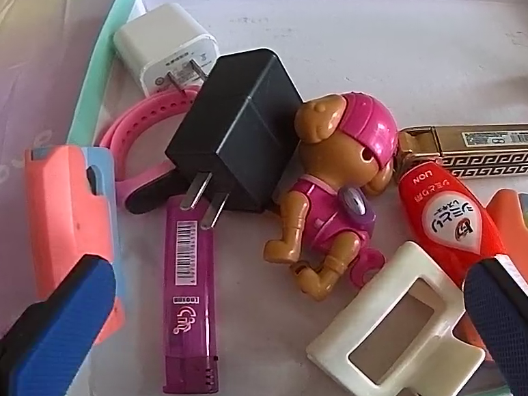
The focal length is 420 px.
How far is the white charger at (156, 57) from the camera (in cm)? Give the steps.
Real size: about 4.1 cm
Edge pixels: (131, 75), (202, 26)
Apparent size = sqrt((202 - 131)^2 + (75 - 26)^2) = 86 px
Distance = focal length * real size / apparent size = 420 * 4.1 / 86 = 20.0 cm
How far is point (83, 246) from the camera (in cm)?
12.6
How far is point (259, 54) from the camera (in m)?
0.160
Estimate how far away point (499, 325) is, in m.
0.080
